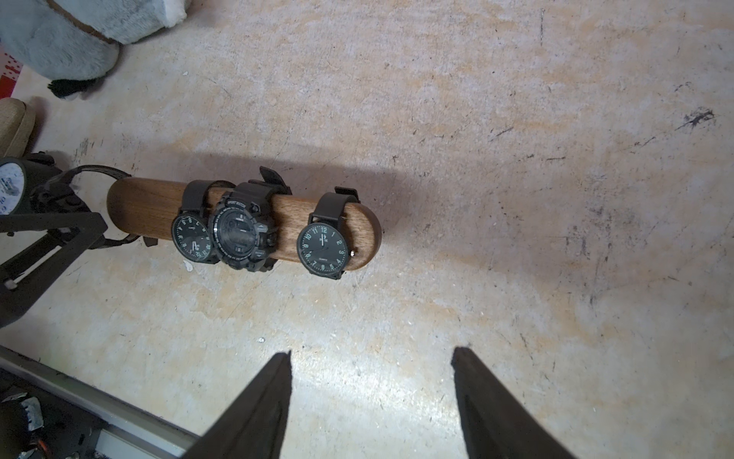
Question: Please report the left/right offset of the bar at [158, 207] from the gripper.
Answer: 186mm left

Question: how much further forward from the fingertips to the bar at [158, 207]
Answer: about 143mm

